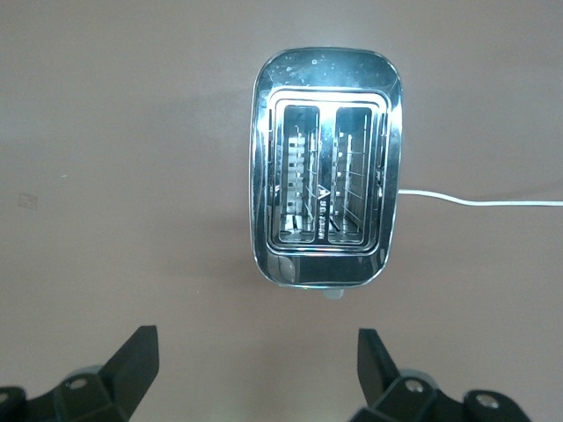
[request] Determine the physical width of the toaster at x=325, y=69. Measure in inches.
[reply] 6.0 inches
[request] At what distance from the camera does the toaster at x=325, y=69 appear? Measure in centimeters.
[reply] The toaster at x=325, y=69 sits about 33.0 centimeters away.
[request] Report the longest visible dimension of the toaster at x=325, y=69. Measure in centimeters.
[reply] Around 24.7 centimeters long.
